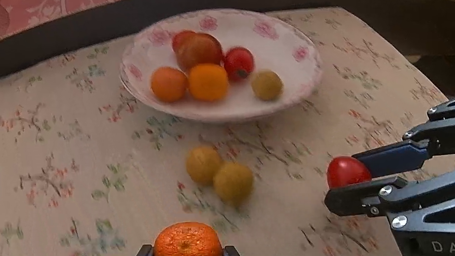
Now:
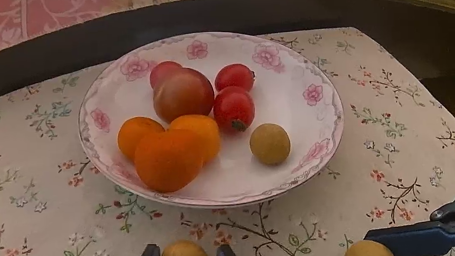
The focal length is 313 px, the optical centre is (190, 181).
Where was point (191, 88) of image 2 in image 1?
[206, 45]
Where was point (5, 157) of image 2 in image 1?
[49, 106]
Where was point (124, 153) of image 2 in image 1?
[155, 92]
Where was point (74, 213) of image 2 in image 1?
[114, 139]
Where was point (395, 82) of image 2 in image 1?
[374, 50]
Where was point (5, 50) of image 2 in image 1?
[46, 23]
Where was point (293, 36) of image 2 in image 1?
[288, 14]
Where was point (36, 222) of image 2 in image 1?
[82, 148]
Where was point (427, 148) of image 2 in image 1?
[399, 98]
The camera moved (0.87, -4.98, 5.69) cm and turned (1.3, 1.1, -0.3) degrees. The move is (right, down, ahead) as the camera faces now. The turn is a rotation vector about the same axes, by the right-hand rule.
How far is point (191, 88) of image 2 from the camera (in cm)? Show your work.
In image 1: (206, 45)
Lens distortion: too large to triangulate
Estimated depth ≈ 20.0 cm
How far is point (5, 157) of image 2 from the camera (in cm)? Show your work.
In image 1: (49, 106)
Lens distortion: too large to triangulate
Estimated depth ≈ 22.9 cm
